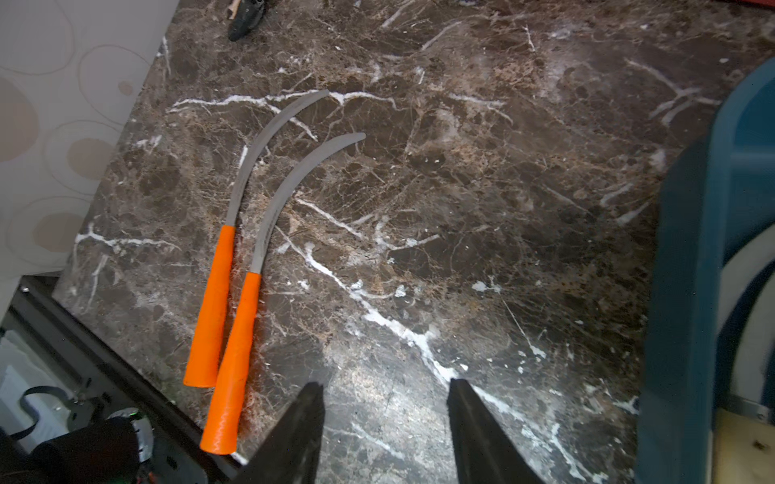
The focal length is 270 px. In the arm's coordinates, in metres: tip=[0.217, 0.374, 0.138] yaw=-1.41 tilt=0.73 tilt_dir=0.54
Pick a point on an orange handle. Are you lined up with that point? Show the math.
Orange handle: pixel (200, 377)
Going straight down, the gripper lands at: (438, 344)
Error right in the image ≈ -0.211 m
Error up in the image ≈ -0.034 m
Image right, in the arm's axes = (cos(yaw), sin(yaw)) = (cos(-1.41), sin(-1.41)) = (0.160, -0.987)
Image up, in the arm's axes = (-sin(yaw), cos(yaw)) = (0.987, 0.160)
Move = error right × image right + error up × image up = -0.211 × (0.160, -0.987) + (-0.034) × (0.987, 0.160) = (-0.067, 0.203) m
New position = tip + move = (0.217, 0.374) + (-0.067, 0.203) = (0.150, 0.577) m
Distance to move = √((-0.067)² + 0.203²) = 0.214 m
Lined up (within 0.02 m)? 0.214 ≥ 0.02, so no
